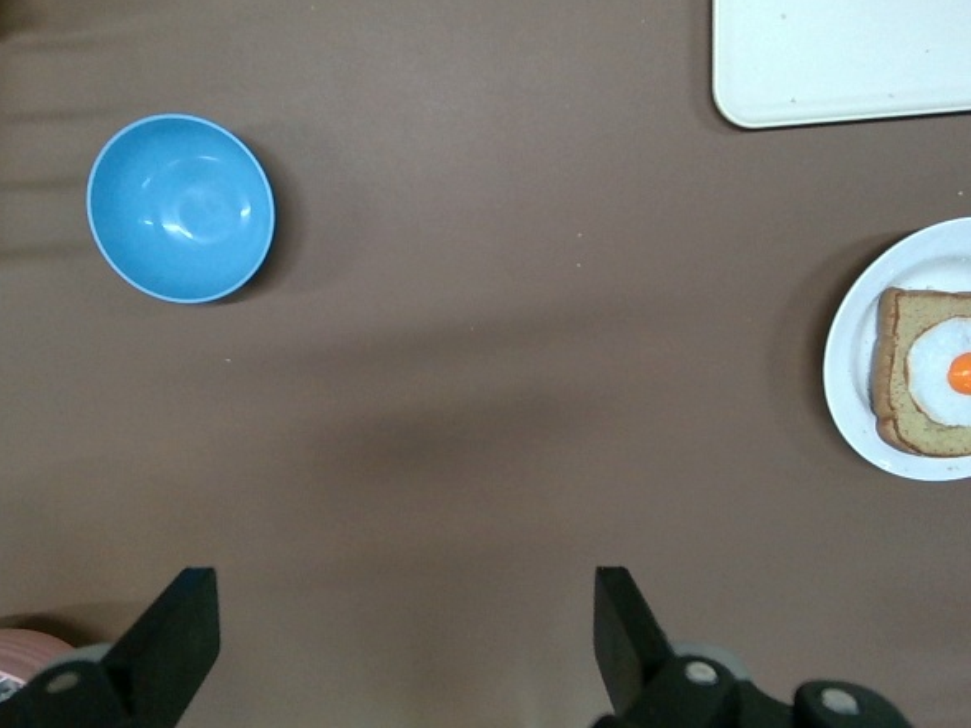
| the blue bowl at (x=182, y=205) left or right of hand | left |
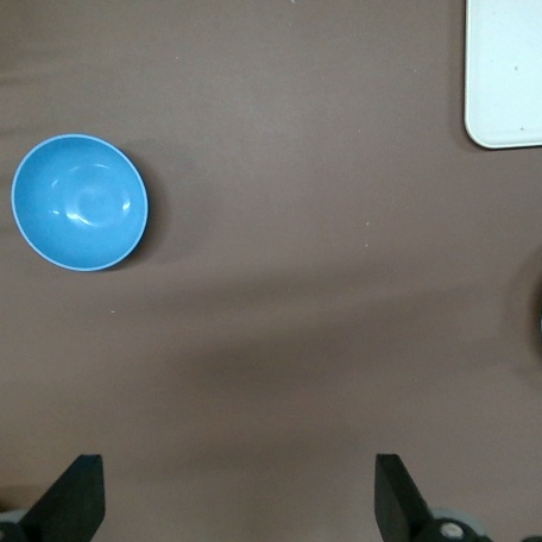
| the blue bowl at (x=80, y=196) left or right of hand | left |
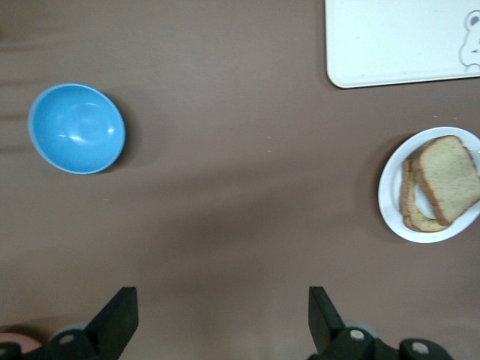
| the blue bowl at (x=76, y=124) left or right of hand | left |
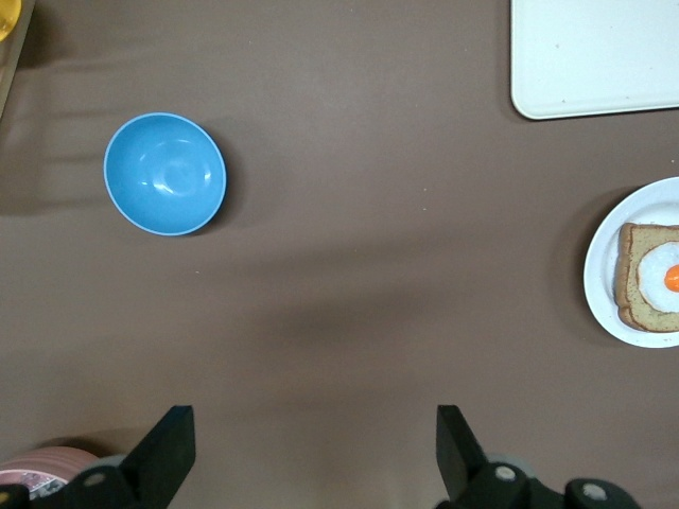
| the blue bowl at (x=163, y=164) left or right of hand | left |
